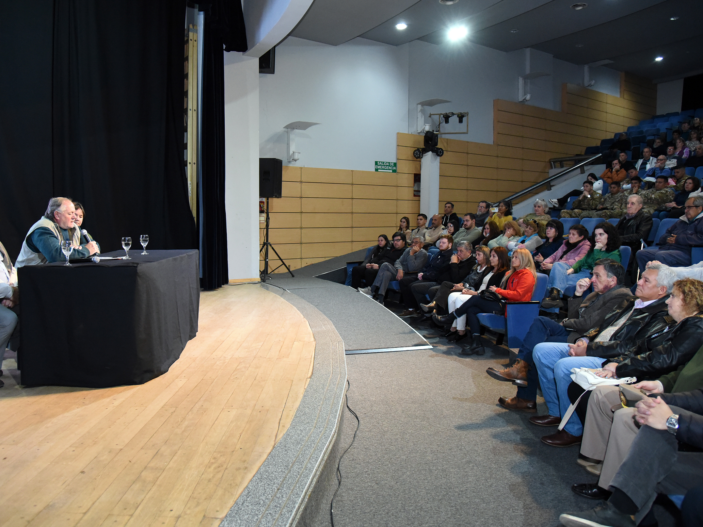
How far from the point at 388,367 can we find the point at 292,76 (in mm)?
6195

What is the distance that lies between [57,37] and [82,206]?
162 centimetres

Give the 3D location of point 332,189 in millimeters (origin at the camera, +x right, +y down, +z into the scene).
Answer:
(-357, -1369, 8587)

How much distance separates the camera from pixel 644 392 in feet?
6.27

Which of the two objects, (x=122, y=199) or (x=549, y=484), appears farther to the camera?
(x=122, y=199)

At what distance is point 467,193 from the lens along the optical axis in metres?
10.4

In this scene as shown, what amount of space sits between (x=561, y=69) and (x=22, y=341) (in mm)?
12763

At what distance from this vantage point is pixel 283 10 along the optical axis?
4738 millimetres

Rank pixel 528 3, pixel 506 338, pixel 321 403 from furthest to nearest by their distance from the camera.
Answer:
1. pixel 528 3
2. pixel 506 338
3. pixel 321 403

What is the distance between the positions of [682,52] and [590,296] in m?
11.5

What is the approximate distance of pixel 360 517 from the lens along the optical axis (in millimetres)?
1722

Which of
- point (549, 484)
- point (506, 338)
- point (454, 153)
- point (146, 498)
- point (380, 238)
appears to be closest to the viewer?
point (146, 498)

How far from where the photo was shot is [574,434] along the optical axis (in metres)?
2.30

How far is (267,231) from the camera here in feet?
23.0

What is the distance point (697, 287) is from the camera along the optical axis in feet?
6.77

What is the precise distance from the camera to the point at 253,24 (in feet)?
18.6

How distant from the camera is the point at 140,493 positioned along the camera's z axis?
1516 millimetres

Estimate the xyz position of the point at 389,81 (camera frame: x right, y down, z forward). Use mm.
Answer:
(729, -3536, 9089)

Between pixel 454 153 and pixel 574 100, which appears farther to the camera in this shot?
pixel 574 100

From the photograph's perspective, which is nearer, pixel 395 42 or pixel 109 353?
pixel 109 353

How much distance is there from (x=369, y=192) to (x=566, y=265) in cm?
491

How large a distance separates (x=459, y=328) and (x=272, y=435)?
2559mm

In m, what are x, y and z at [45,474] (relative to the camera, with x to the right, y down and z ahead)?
(-1.08, 0.75, 1.61)
